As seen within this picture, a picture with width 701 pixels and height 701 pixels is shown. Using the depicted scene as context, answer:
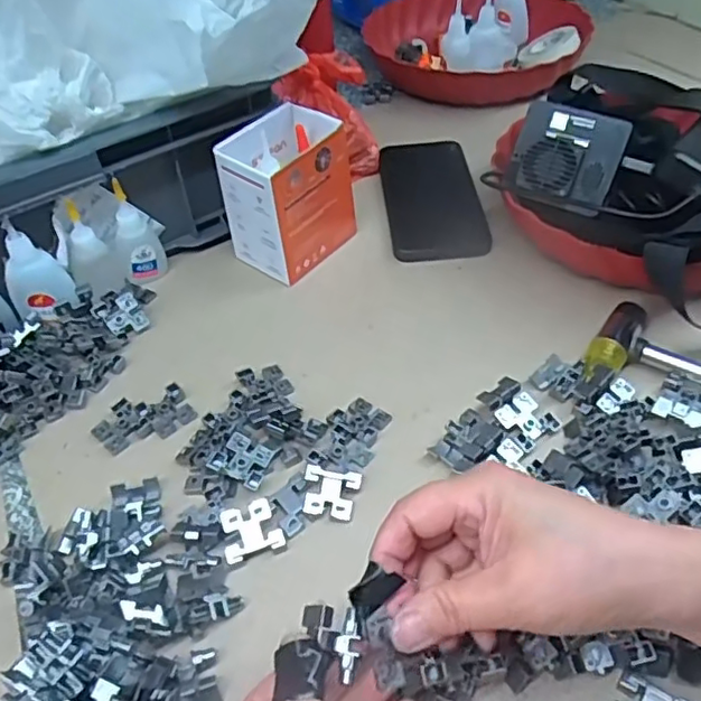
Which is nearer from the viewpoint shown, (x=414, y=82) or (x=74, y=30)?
(x=74, y=30)

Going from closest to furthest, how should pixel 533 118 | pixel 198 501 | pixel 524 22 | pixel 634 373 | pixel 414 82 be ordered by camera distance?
pixel 198 501, pixel 634 373, pixel 533 118, pixel 414 82, pixel 524 22

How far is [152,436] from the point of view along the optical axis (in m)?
0.432

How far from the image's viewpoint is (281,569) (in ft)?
1.202

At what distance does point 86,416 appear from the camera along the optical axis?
449mm

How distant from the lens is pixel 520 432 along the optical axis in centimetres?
40.7

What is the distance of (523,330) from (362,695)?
29.5 cm

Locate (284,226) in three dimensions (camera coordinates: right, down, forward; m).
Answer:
(-0.048, -0.091, 0.494)

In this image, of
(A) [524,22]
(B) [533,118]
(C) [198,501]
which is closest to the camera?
(C) [198,501]

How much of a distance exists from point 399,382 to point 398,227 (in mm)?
167

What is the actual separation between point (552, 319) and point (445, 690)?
0.942 feet

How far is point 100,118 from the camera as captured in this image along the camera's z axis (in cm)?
46.0

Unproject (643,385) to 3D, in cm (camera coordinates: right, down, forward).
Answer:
(19.1, 2.3, 43.8)

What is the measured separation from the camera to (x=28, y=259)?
1.552 feet

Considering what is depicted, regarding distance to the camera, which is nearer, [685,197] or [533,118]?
[685,197]

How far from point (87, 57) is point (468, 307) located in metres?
0.322

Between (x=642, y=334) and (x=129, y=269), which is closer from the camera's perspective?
(x=642, y=334)

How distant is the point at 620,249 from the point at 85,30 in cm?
38.9

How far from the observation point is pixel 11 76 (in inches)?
17.44

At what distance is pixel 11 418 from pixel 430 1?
2.391 ft

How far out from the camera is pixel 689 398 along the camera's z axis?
41.5 cm

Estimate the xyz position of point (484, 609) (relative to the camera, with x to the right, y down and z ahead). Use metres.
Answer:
(0.052, 0.102, 0.263)

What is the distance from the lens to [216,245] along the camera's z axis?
1.847 ft
